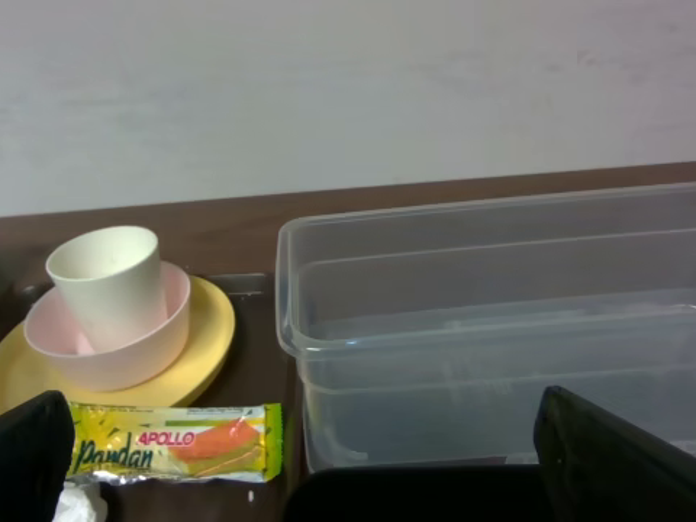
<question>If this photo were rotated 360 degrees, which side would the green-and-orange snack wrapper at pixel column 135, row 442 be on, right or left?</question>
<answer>Left.</answer>
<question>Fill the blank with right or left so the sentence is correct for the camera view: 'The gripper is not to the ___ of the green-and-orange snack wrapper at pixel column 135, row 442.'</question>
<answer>Left.</answer>
